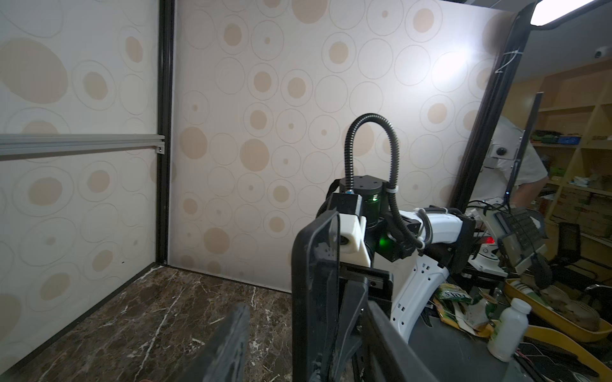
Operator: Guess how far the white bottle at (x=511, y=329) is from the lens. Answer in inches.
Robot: Approximately 25.0 inches.
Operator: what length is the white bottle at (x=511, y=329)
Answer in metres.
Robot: Approximately 0.189 metres.
